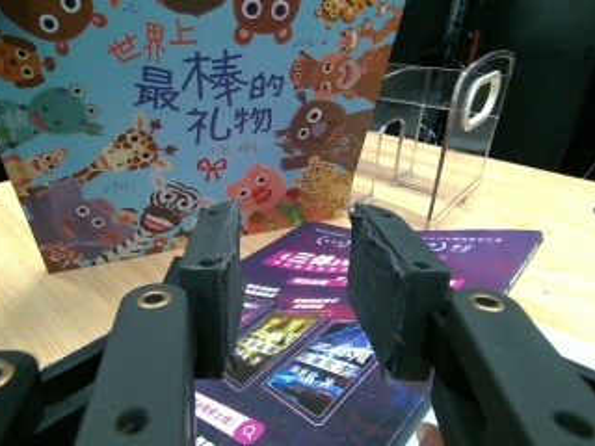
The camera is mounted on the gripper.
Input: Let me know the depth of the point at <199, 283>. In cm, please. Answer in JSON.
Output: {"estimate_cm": 7.4}
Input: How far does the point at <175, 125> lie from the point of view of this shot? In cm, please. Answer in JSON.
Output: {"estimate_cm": 27.3}
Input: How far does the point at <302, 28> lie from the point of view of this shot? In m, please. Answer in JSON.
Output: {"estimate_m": 0.272}
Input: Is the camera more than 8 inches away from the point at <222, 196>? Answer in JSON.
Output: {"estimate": true}
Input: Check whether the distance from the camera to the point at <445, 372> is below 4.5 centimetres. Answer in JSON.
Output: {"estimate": false}
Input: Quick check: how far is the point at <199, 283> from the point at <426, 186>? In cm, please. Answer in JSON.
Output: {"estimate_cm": 43.5}
